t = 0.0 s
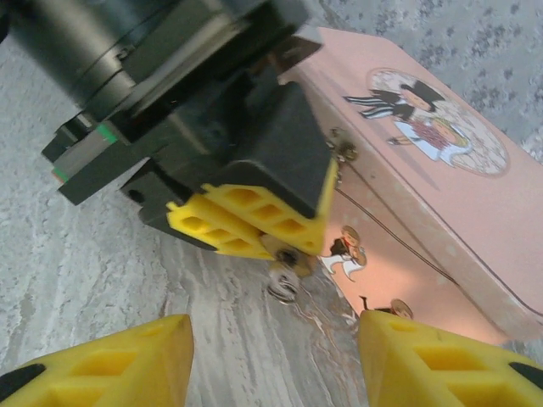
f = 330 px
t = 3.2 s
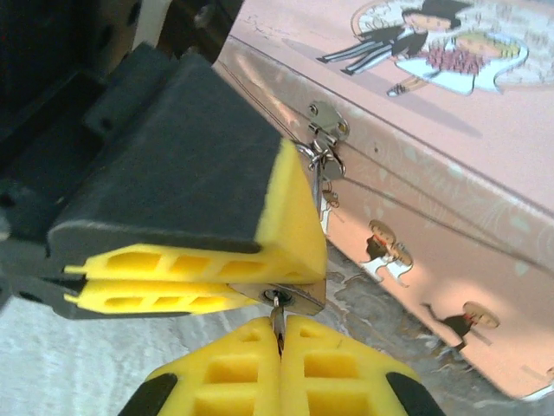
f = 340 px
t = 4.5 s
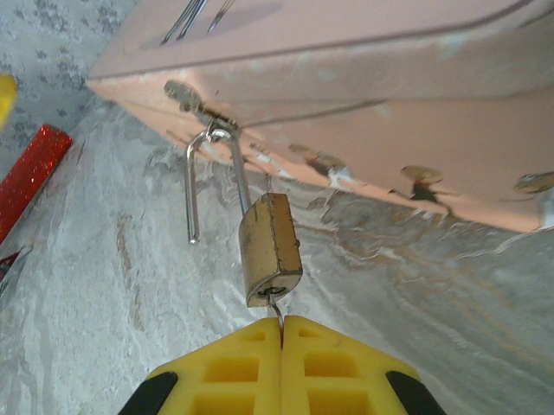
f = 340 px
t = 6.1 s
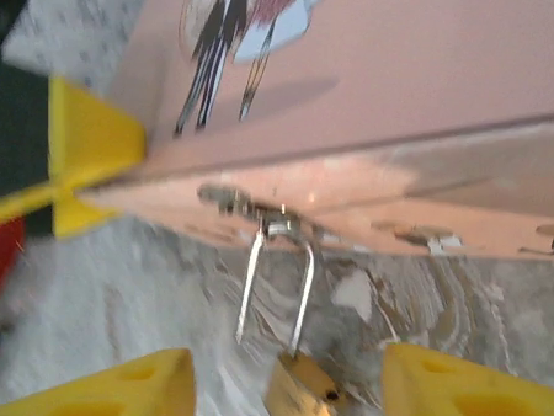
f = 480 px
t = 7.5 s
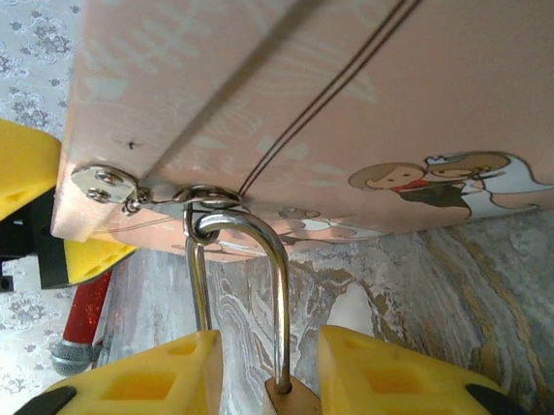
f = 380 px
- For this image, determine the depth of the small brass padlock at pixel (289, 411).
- 4.1 inches
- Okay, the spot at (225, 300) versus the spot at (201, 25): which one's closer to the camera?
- the spot at (201, 25)
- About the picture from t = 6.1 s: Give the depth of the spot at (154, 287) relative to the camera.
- 12.3 inches
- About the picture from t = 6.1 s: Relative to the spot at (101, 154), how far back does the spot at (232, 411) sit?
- 2.5 inches
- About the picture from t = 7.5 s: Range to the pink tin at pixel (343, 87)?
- 1.9 inches
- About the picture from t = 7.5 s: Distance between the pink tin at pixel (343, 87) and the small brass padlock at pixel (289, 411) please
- 3.6 inches
